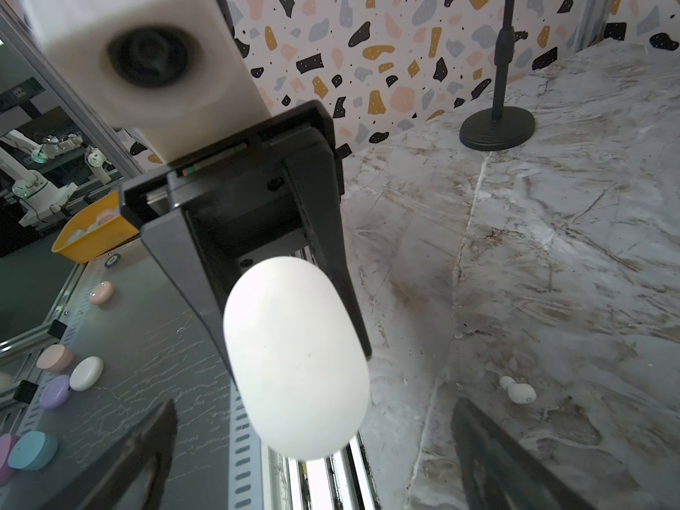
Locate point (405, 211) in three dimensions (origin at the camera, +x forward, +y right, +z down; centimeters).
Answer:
(48.1, 10.4, -6.7)

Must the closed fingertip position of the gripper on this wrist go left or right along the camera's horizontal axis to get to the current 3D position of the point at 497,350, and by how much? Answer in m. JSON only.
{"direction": "right", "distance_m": 0.174}

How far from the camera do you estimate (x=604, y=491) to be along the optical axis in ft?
0.781

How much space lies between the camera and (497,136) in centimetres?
51.3

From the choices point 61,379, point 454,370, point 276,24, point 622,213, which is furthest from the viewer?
point 276,24

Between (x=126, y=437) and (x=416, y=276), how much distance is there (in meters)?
0.364

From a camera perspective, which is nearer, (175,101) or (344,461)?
(175,101)

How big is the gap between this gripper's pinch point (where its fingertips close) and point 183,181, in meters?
0.098

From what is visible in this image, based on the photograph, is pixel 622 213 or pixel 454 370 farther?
pixel 622 213

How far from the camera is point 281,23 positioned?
51.7cm

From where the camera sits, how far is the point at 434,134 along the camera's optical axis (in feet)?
1.952

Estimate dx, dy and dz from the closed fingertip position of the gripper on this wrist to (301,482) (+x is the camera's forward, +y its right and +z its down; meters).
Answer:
(0.190, -0.029, 0.162)

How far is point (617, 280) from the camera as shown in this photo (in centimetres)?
33.4

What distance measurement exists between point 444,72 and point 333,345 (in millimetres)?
733

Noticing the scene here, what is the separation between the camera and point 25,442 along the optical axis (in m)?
0.356

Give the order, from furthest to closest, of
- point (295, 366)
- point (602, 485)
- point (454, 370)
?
point (454, 370) → point (602, 485) → point (295, 366)

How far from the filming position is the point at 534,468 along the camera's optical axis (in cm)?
7.0

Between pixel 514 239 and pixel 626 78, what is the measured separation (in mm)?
403

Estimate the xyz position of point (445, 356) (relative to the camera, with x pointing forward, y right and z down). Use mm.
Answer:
(326, 113, 104)

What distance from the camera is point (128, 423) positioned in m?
0.363

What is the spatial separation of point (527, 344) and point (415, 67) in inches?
22.16

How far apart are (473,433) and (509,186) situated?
1.486 ft

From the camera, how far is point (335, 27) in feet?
1.789

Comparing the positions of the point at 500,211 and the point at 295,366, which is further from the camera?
the point at 500,211

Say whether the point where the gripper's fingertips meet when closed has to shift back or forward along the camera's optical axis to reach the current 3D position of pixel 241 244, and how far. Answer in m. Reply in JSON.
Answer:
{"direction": "forward", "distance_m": 0.057}

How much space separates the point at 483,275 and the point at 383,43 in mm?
481

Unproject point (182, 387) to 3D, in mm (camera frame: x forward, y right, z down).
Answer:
(375, -218, 171)
